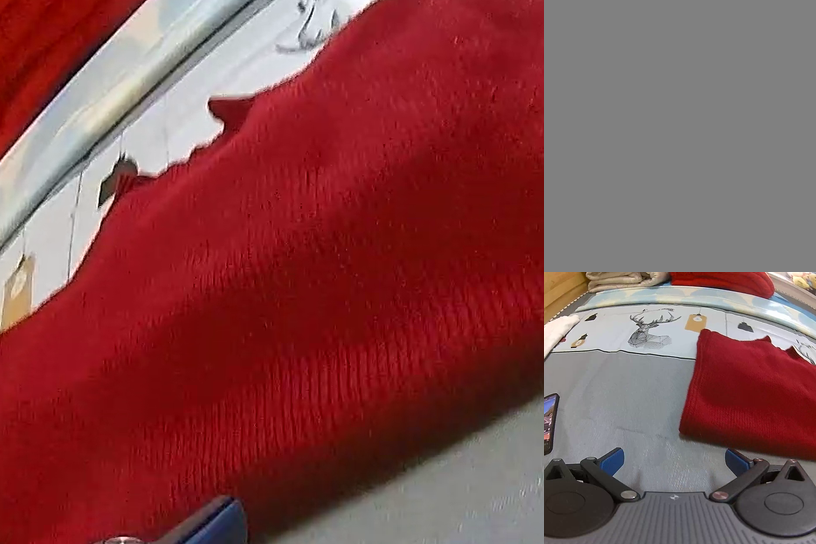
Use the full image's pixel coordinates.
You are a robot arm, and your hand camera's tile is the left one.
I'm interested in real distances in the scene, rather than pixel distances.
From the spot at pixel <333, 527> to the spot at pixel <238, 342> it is 4.0 inches.
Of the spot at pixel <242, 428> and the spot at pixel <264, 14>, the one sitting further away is the spot at pixel <264, 14>.
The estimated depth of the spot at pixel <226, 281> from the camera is 13.1 inches.
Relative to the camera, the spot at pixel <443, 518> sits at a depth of 9.1 inches.
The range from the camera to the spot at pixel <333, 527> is 10.4 inches.
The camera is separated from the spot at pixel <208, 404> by 12.6 inches.
